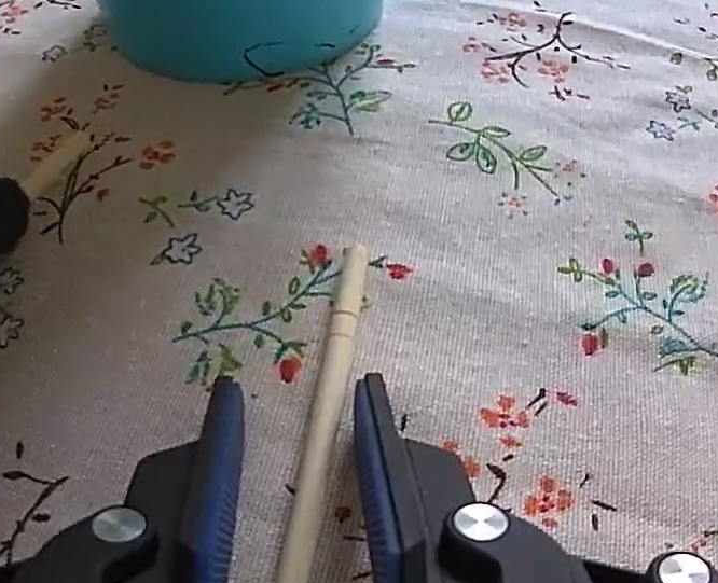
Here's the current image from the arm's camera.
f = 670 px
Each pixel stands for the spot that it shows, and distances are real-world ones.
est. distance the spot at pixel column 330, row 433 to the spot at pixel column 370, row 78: 11.3 centimetres
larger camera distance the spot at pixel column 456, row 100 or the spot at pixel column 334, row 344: The spot at pixel column 456, row 100
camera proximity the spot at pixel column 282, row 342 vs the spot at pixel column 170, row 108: The spot at pixel column 282, row 342
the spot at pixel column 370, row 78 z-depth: 19.3 centimetres
